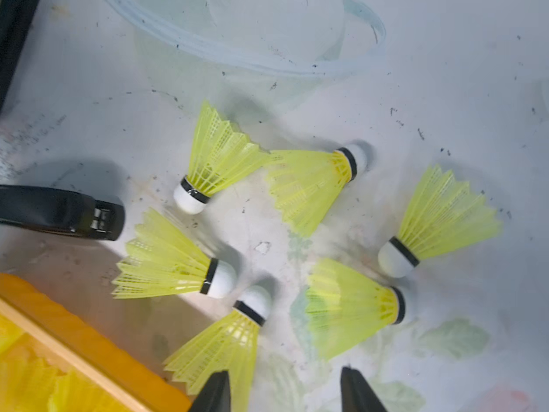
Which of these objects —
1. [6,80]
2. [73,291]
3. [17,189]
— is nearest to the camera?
[17,189]

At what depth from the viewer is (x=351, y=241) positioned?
0.25m

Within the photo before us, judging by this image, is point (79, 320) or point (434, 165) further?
point (434, 165)

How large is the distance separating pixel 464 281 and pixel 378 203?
90mm

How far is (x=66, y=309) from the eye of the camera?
24.2 cm

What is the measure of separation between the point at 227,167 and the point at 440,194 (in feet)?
0.56

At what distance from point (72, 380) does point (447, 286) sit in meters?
0.28

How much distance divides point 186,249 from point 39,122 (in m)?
0.19

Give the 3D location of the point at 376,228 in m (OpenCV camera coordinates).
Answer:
(0.087, 0.018, 0.250)

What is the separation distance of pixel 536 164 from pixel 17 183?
461 millimetres

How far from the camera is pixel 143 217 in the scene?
254 millimetres

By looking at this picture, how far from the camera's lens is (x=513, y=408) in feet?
0.73

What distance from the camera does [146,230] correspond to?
0.762 ft

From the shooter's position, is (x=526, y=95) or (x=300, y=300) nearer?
(x=300, y=300)

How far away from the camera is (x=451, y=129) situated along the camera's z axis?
0.873 feet

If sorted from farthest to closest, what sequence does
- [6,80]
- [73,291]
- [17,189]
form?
1. [6,80]
2. [73,291]
3. [17,189]

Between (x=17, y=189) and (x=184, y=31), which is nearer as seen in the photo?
(x=17, y=189)

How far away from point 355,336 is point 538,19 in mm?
330

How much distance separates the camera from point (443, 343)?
232mm

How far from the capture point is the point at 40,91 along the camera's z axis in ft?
0.91

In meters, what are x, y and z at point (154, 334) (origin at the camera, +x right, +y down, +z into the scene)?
(-0.097, 0.098, 0.237)

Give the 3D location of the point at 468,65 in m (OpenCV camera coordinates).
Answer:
(0.182, -0.123, 0.278)

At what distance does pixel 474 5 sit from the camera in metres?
0.29
